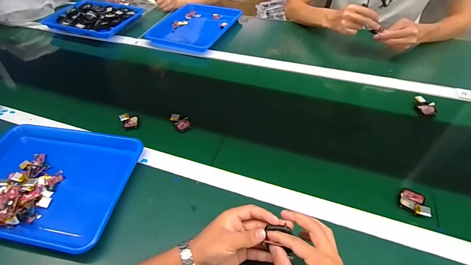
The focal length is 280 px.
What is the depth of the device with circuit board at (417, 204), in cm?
49.5
